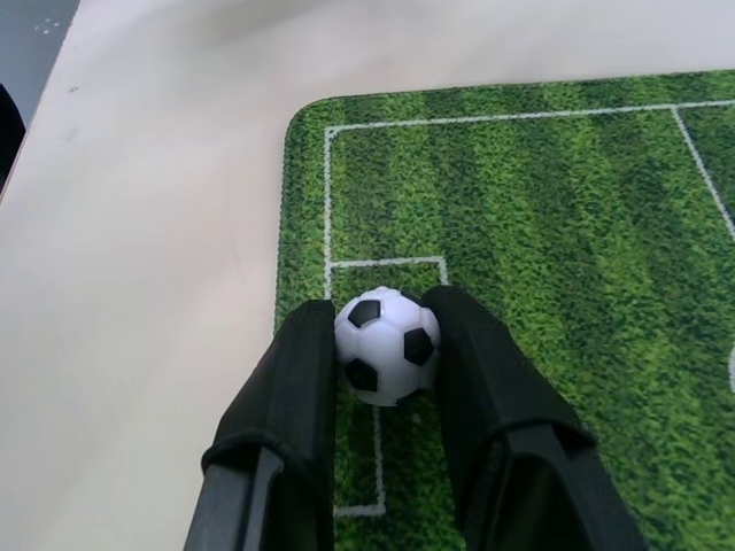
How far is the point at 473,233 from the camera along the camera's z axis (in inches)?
4.78

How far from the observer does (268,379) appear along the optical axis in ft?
0.227

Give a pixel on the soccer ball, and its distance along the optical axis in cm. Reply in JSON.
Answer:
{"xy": [387, 346], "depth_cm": 7.9}

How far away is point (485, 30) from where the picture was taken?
16.2cm

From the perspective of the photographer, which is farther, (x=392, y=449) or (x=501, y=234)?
(x=501, y=234)

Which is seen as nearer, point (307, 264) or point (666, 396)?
point (666, 396)

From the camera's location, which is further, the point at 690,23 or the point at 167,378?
the point at 690,23

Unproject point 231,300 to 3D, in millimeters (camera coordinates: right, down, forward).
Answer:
(-34, 7, 121)

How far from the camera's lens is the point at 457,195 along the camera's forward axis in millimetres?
127

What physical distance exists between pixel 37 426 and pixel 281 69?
13.2 centimetres

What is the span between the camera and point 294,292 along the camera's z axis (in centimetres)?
11.8

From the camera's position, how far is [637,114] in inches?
5.33

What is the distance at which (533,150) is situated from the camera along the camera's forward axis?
132 millimetres

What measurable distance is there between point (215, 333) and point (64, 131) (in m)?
0.098

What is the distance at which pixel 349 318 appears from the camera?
8.5 cm

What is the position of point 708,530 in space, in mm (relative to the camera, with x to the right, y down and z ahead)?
(67, 50, 87)

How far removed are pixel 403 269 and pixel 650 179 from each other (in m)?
0.074

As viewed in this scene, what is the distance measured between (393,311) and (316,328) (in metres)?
0.014
